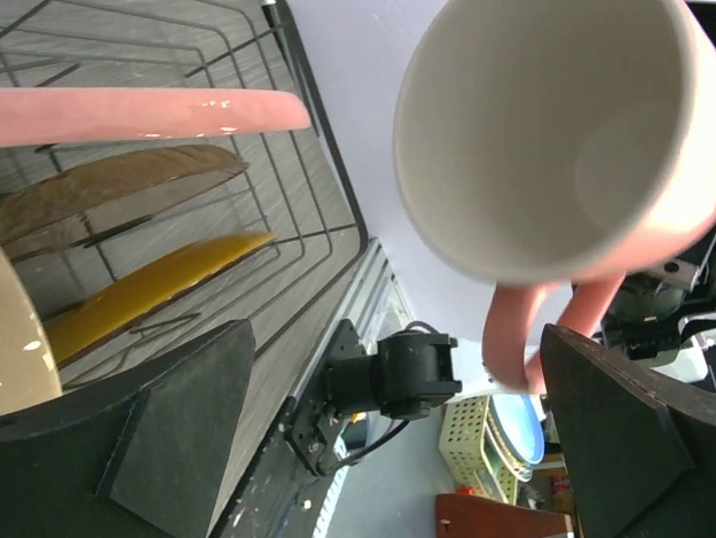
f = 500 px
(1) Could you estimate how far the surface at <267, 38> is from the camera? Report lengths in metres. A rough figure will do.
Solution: 0.65 metres
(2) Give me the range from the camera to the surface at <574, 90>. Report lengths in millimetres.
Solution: 139 millimetres
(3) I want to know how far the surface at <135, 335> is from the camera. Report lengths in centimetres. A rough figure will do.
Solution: 37 centimetres
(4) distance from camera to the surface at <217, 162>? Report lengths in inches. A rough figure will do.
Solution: 10 inches
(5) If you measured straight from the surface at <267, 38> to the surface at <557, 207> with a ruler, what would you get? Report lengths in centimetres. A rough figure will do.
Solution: 60 centimetres
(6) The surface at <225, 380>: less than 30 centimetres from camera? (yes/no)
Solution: yes
